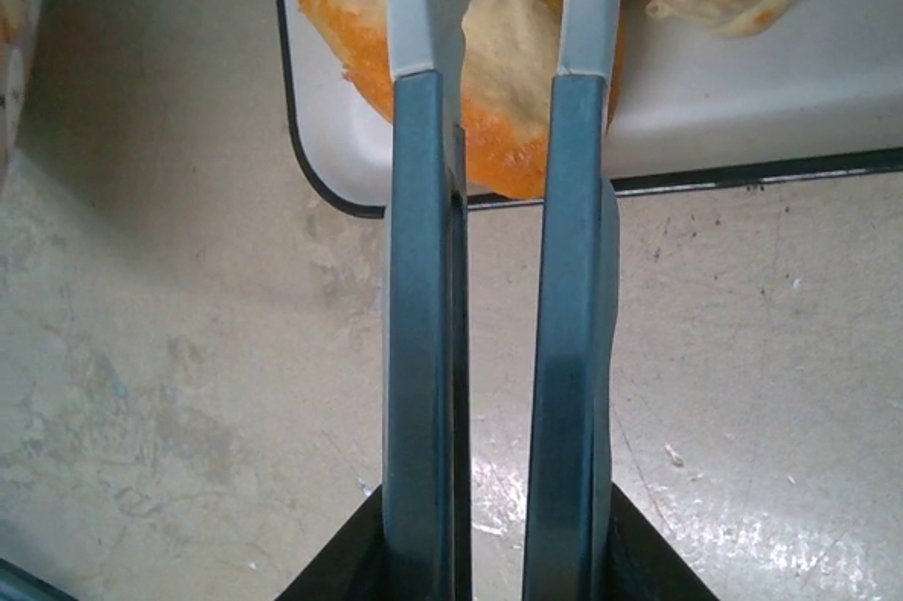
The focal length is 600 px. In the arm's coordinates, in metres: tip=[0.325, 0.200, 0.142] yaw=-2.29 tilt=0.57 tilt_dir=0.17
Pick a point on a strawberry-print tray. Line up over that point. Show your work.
Strawberry-print tray: at (853, 84)
Going straight down, the gripper lands at: (496, 511)
Offset right in the picture ≈ 0.054 m
Offset up in the picture ≈ 0.086 m
Picture right, in the arm's axes = (cos(yaw), sin(yaw)) = (cos(-2.29), sin(-2.29)) = (-0.659, -0.752)
Picture up, in the arm's axes = (-sin(yaw), cos(yaw)) = (0.752, -0.659)
Move = offset right * picture right + offset up * picture up = 0.054 * (-0.659, -0.752) + 0.086 * (0.752, -0.659) = (0.029, -0.097) m
New position = tip + move = (0.325, 0.200) + (0.029, -0.097) = (0.354, 0.103) m
Length of the move = sqrt(0.029^2 + (-0.097)^2) = 0.101 m
Lined up before moving (within 0.02 m)? 0.101 >= 0.02, so no
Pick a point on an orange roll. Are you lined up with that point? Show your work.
Orange roll: at (510, 114)
Going straight down, the gripper lands at: (496, 511)
Offset right in the picture ≈ -0.035 m (measured in the arm's xy plane; from this camera angle, the point appears right of the landing spot)
Offset up in the picture ≈ 0.077 m
Picture right, in the arm's axes = (cos(yaw), sin(yaw)) = (cos(-2.29), sin(-2.29)) = (-0.659, -0.752)
Picture up, in the arm's axes = (-sin(yaw), cos(yaw)) = (0.752, -0.659)
Move = offset right * picture right + offset up * picture up = -0.035 * (-0.659, -0.752) + 0.077 * (0.752, -0.659) = (0.081, -0.024) m
New position = tip + move = (0.325, 0.200) + (0.081, -0.024) = (0.406, 0.176) m
Length of the move = sqrt(0.081^2 + (-0.024)^2) = 0.084 m
Lined up (within 0.02 m)? 0.084 >= 0.02, so no
